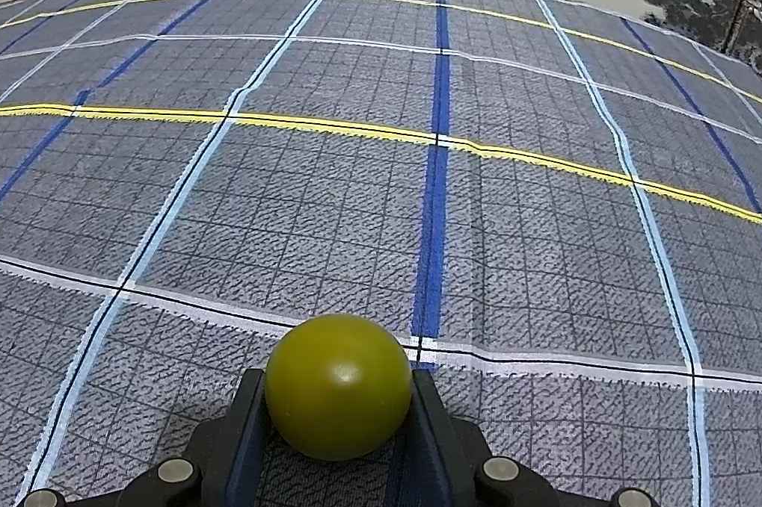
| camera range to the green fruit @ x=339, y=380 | 0.096 m |
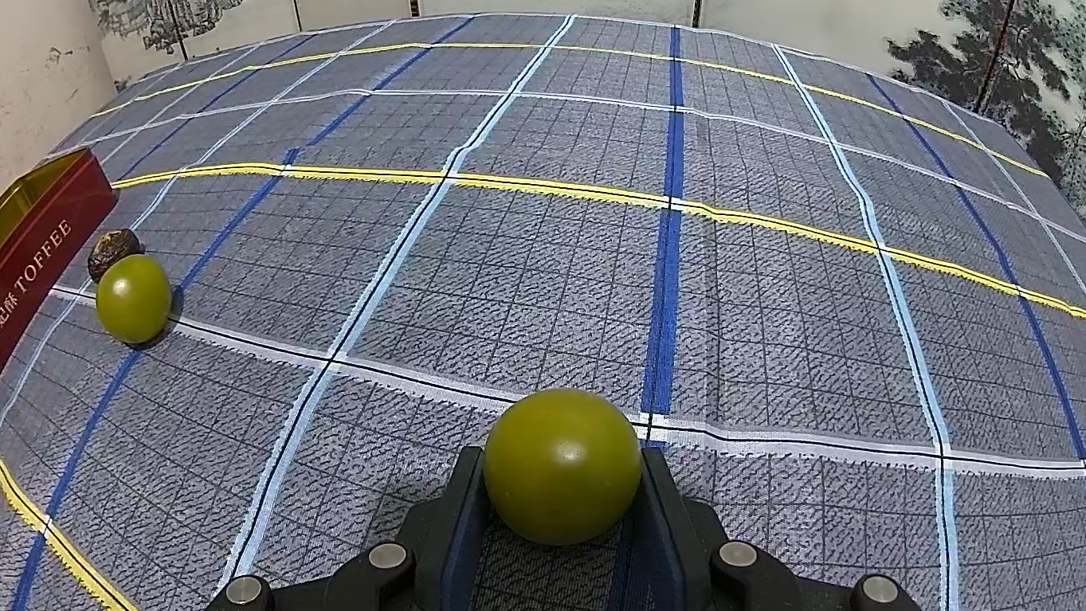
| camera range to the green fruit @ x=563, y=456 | 0.095 m |
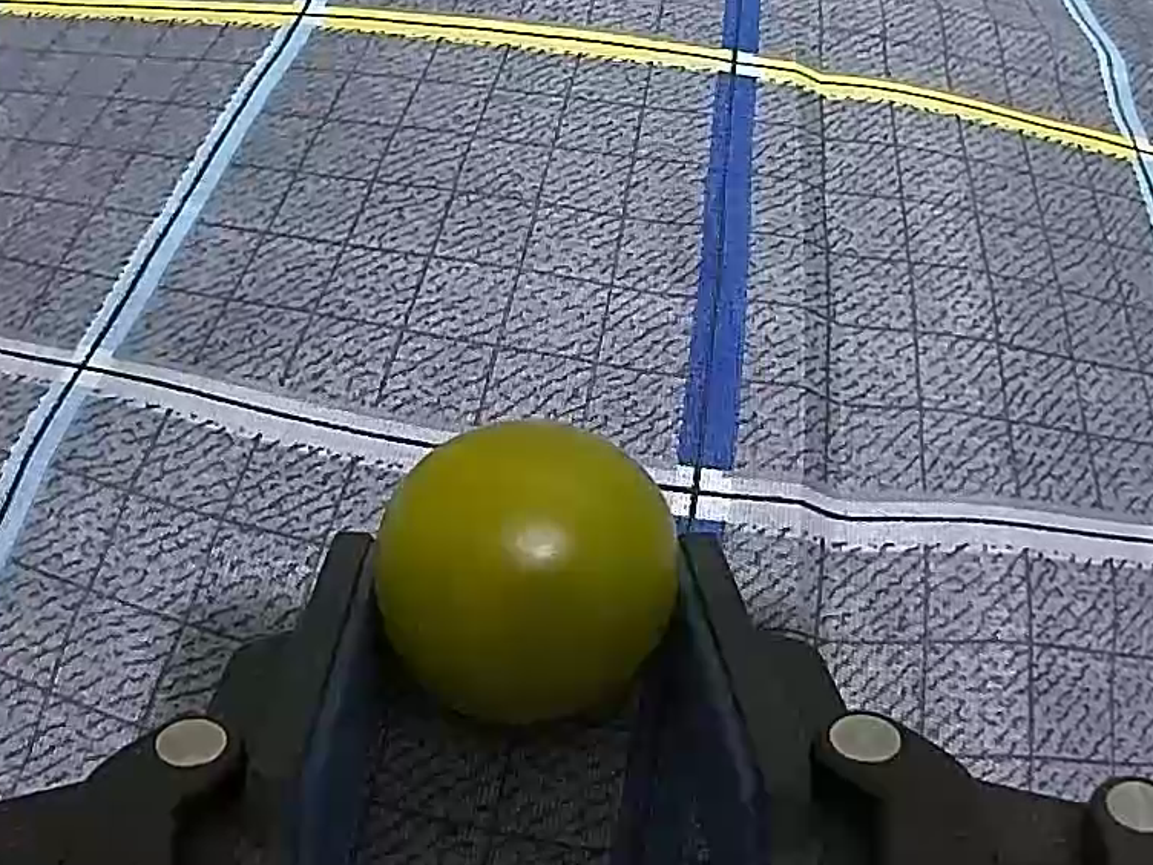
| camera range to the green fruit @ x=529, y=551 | 0.096 m |
